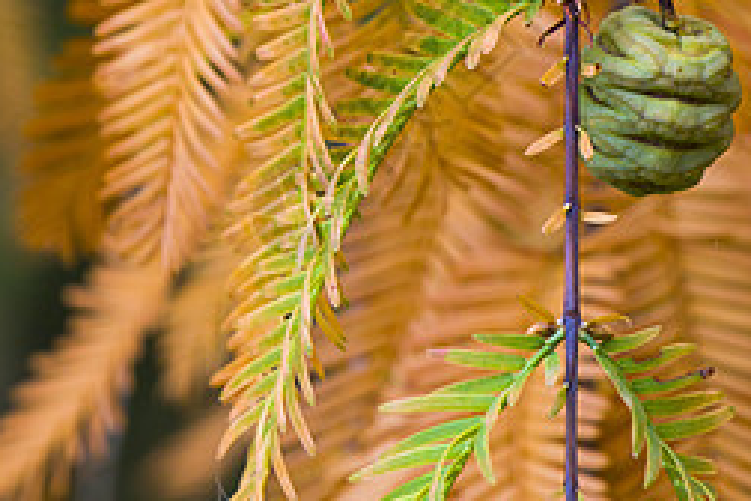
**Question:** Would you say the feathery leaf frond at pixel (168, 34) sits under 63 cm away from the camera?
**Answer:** yes

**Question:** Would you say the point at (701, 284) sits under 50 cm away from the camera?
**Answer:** yes

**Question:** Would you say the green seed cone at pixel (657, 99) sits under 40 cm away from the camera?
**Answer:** yes

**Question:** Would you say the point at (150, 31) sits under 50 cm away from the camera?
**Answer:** yes

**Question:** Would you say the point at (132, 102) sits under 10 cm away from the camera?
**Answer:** no

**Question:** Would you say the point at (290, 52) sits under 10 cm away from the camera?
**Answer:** no

